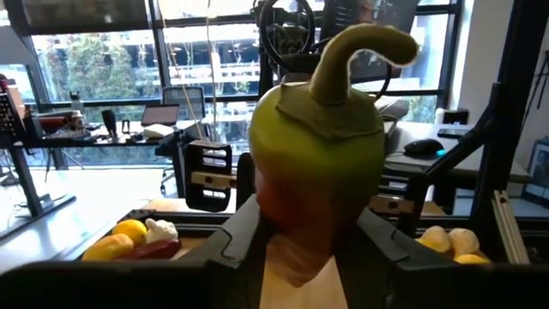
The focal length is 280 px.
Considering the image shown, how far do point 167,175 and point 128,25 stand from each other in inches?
65.66

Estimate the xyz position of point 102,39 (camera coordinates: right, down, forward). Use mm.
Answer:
(-1891, -1281, 2986)

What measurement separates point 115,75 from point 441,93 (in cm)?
358.2

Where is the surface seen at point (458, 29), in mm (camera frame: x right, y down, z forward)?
(1783, -1251, 2698)

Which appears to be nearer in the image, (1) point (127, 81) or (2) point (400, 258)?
(2) point (400, 258)

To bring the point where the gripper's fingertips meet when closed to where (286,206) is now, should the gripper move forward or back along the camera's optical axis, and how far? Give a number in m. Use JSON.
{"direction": "back", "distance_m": 0.033}

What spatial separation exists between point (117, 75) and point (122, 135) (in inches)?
63.19

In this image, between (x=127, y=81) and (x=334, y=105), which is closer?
(x=334, y=105)

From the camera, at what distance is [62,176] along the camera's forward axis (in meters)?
3.301

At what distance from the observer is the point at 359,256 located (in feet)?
0.242

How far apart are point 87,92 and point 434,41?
3.839m

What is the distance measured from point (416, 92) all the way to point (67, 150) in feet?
13.506

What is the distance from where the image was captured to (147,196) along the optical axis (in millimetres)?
2736

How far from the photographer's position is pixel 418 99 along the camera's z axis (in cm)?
303.3

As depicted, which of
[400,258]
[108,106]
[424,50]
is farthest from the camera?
[108,106]

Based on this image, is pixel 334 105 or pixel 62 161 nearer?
pixel 334 105

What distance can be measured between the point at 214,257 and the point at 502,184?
1.902ft

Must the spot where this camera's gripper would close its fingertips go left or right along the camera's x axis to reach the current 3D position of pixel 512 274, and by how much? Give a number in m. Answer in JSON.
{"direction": "right", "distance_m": 0.020}

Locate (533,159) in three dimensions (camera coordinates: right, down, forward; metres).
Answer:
(2.231, 0.018, 2.395)

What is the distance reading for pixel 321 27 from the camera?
725 millimetres

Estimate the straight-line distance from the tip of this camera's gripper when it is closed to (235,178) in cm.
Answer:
11.9

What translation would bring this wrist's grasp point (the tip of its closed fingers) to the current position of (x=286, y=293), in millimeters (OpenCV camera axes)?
(5, 189, 311)

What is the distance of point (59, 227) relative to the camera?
7.429ft

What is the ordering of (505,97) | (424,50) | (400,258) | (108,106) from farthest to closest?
(108,106) > (424,50) > (505,97) > (400,258)

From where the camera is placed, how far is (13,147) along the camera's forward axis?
1763mm

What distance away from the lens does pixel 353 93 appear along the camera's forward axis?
72 mm

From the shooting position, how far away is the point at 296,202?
0.241 feet
